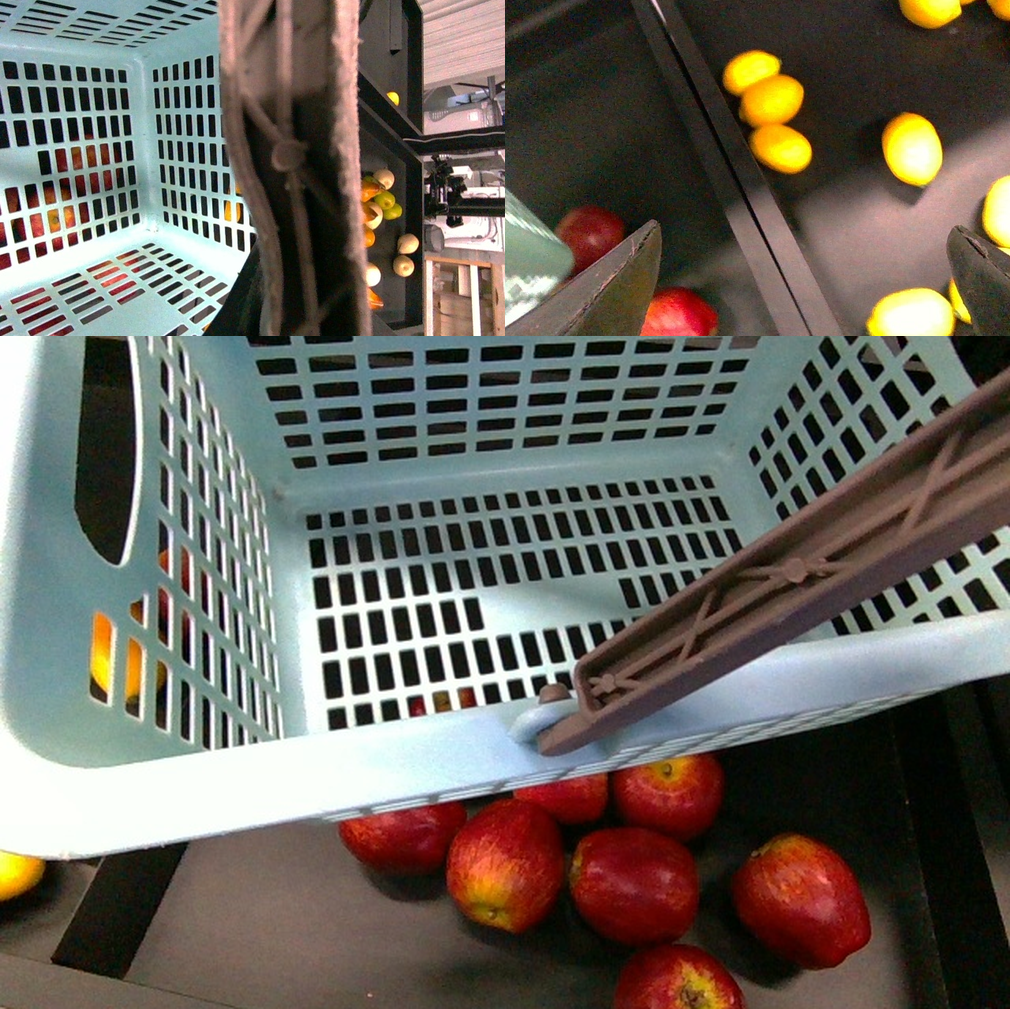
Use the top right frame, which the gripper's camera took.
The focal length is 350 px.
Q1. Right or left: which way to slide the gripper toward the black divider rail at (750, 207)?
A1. left

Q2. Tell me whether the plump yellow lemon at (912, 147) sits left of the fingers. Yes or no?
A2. no

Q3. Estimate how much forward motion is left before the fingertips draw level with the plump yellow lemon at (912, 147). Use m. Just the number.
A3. 0.267

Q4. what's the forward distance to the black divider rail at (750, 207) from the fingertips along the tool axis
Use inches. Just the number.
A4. 9.3

